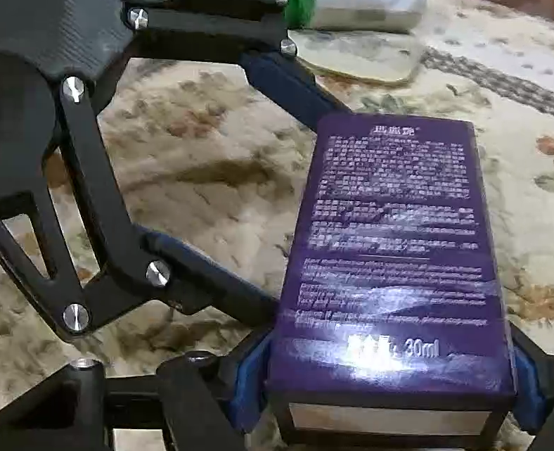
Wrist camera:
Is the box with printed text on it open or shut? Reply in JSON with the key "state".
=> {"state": "shut"}
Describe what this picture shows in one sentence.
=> A black robotic gripper with several jointed fingers is around a purple box printed with light text, above a patterned cloth-like surface.
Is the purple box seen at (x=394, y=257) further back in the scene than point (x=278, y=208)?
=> no
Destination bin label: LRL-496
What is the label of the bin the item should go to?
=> LRL-496
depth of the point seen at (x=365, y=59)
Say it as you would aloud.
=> thirty-one centimetres
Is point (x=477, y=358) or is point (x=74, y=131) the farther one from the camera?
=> point (x=74, y=131)
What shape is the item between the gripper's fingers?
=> A rectangular box
